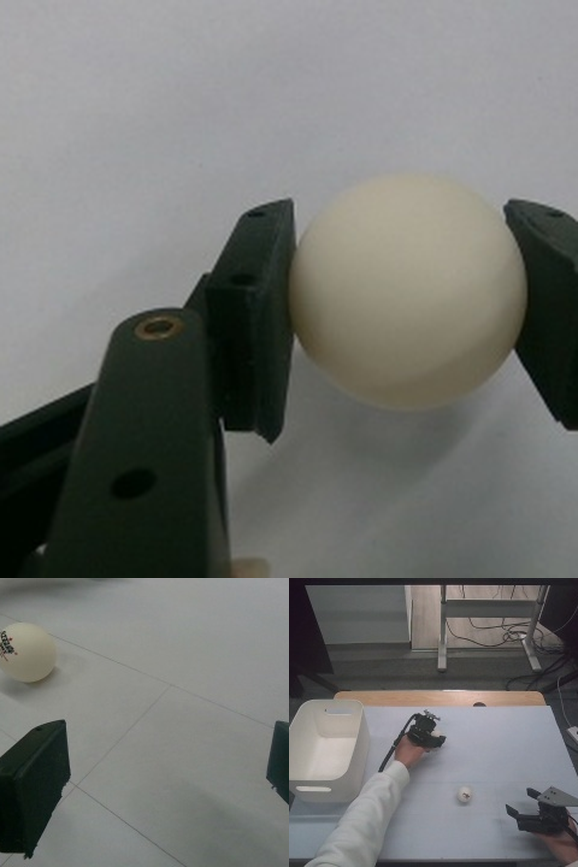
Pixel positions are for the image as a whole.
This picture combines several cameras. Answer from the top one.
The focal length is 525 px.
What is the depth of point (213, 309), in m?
0.08
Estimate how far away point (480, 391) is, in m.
0.12
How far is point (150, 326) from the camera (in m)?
0.08
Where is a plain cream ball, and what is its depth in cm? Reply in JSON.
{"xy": [408, 290], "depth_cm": 9.2}
